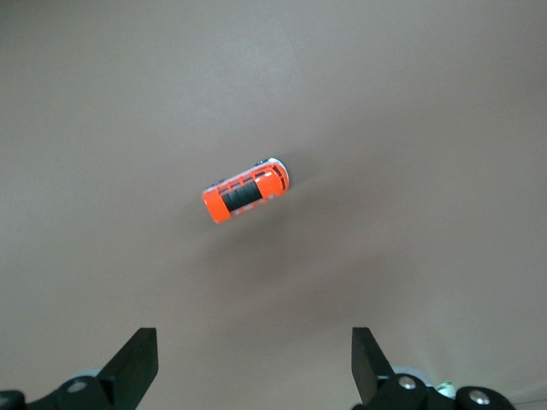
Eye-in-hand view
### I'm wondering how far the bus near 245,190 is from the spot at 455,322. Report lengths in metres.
0.444 m.

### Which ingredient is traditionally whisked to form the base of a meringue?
Egg whites

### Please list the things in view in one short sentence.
An orange toy vehicle, a plain greyish surface and two black gripper fingers are in view.

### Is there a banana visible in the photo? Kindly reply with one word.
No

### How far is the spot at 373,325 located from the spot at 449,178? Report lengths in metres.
0.279 m.

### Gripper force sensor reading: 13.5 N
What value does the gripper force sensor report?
13.5 N

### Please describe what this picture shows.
A small orange toy vehicle with a dark panel on its upper side rests on a plain greyish surface, with two black gripper fingers visible at the bottom edge.

